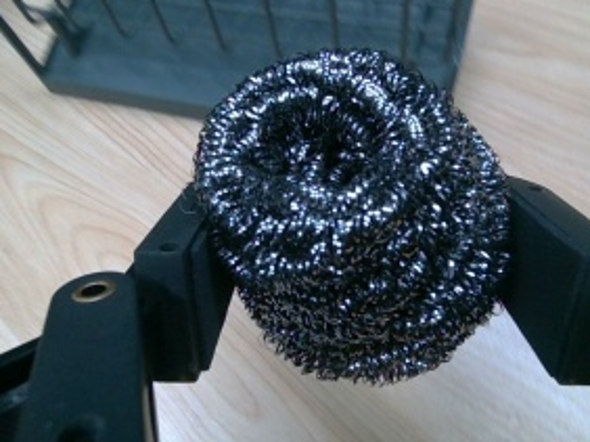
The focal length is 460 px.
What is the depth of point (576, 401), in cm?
15.8
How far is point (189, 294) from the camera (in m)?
0.071
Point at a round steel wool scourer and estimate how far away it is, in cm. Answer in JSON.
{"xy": [390, 187], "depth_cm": 7.1}
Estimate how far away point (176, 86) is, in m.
0.240
